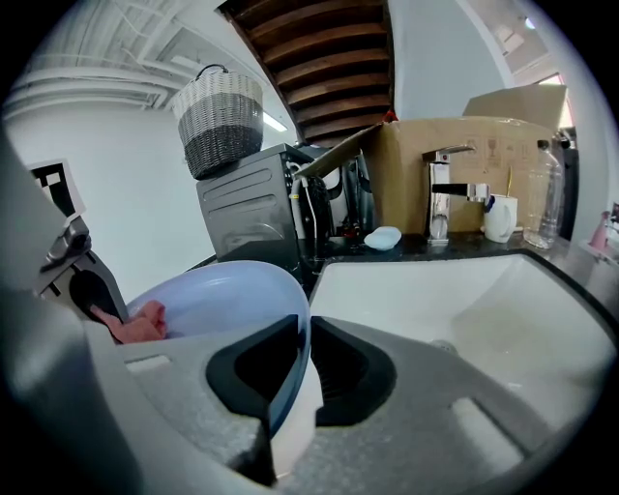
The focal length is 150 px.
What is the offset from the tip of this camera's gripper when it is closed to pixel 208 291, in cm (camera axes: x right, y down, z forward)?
(-13.5, 1.4, 7.7)

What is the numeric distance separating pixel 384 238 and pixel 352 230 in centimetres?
65.0

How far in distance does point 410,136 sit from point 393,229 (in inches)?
7.60

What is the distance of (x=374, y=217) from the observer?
120.3 cm

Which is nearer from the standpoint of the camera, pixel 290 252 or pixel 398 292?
pixel 398 292

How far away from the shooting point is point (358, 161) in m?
1.238

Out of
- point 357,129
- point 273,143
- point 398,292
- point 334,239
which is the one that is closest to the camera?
point 398,292

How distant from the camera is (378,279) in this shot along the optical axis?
0.207 m

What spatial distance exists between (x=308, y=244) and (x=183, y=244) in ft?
6.457

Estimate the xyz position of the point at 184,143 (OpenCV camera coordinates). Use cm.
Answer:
(-50.7, -42.1, 42.8)

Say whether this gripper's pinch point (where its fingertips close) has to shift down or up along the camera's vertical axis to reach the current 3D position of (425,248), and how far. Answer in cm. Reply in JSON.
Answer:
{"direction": "up", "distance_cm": 4.6}

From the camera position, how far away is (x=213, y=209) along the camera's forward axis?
24.47 inches

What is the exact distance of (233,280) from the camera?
189 mm

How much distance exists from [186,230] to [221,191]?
1.547m

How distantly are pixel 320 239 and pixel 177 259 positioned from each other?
1.960 metres

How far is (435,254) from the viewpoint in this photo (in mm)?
206

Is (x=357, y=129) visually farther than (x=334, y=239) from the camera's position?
Yes

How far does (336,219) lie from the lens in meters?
1.231

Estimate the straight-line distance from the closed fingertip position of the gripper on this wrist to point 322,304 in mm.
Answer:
82

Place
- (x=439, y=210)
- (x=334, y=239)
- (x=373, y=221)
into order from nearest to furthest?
(x=439, y=210) < (x=334, y=239) < (x=373, y=221)

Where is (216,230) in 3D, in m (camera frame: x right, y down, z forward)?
(-0.451, -0.073, 0.663)

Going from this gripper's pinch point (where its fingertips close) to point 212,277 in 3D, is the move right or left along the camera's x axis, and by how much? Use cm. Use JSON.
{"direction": "left", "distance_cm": 13.1}

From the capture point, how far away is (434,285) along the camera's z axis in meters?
0.163

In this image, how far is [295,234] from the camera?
0.536m

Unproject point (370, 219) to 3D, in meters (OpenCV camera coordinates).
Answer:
(0.561, -0.223, 1.223)

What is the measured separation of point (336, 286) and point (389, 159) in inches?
11.94

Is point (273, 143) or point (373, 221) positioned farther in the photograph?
point (273, 143)
